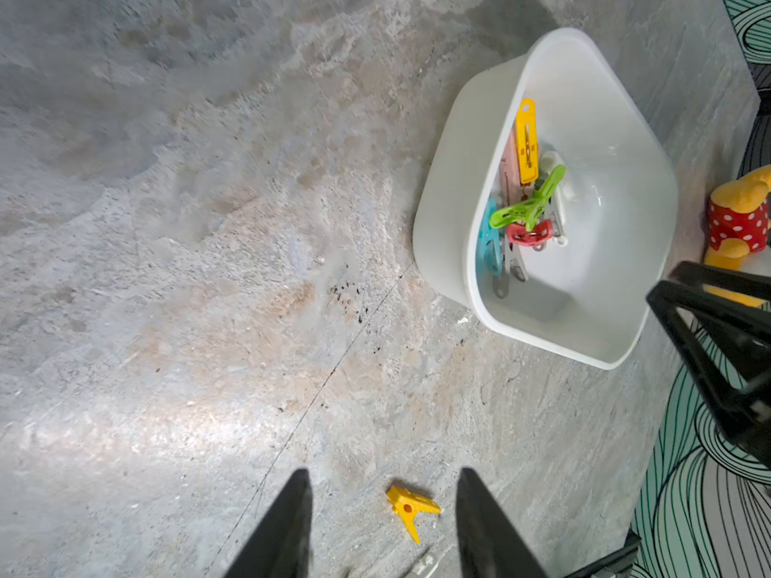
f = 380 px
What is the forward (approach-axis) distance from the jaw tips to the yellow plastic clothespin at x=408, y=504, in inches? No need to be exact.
5 in
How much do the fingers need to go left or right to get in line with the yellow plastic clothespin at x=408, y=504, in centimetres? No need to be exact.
Right 2 cm
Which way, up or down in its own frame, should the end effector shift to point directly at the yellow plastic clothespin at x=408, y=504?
Down
